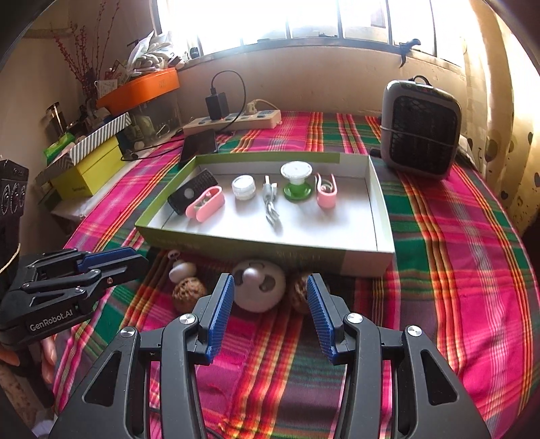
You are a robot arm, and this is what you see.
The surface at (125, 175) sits 38.1cm from the camera.
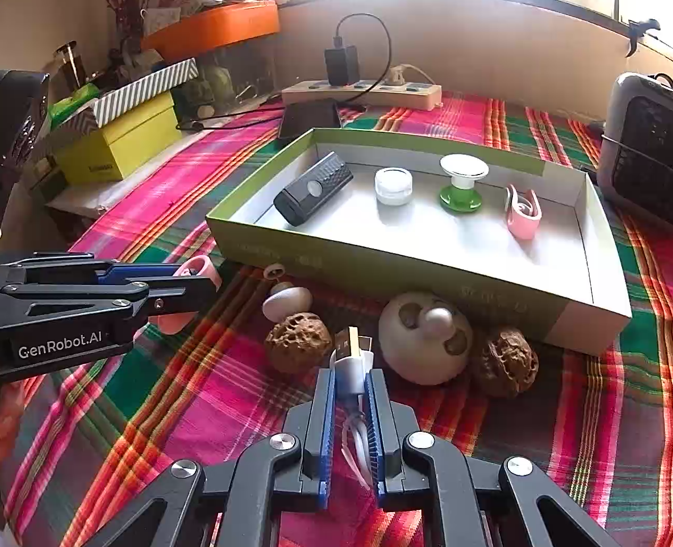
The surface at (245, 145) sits 36.8cm from the camera.
